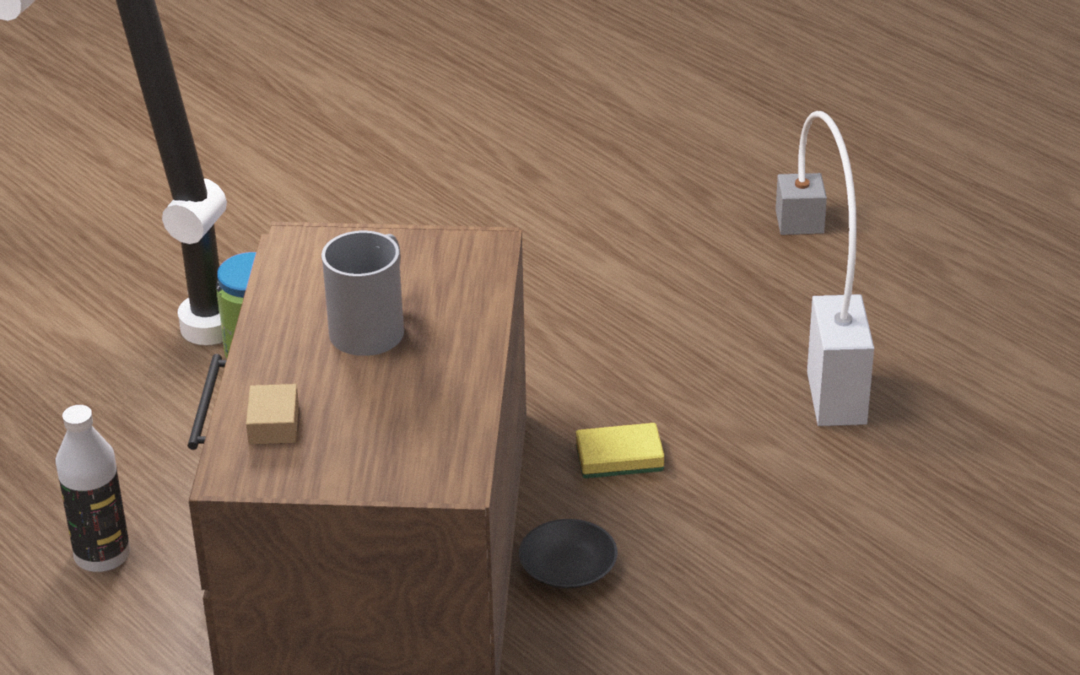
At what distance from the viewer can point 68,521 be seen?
2524 mm

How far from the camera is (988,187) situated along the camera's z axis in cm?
312.1

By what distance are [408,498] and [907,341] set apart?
86.7 centimetres

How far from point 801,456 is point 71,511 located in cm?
83.7

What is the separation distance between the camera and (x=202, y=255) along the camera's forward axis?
280.2 cm

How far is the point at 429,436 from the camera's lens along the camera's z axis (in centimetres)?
230.7

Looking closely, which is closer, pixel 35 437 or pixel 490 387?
pixel 490 387

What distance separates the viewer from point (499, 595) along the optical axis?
2397 millimetres

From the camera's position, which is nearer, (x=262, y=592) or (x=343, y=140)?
(x=262, y=592)

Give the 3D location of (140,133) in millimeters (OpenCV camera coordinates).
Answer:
(-565, -288, 3259)

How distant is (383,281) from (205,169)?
0.893 meters

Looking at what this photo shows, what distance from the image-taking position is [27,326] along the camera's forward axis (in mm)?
2909

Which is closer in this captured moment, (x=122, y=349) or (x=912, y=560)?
(x=912, y=560)

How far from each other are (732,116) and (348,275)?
1066 mm

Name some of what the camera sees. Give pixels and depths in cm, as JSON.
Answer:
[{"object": "bottle", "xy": [91, 494], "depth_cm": 248.4}, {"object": "bowl", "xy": [568, 553], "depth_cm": 256.0}]

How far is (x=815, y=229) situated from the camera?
3.034 meters

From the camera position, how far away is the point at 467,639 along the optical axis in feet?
7.643

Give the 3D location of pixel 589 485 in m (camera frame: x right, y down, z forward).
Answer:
(0.057, 0.171, 2.654)
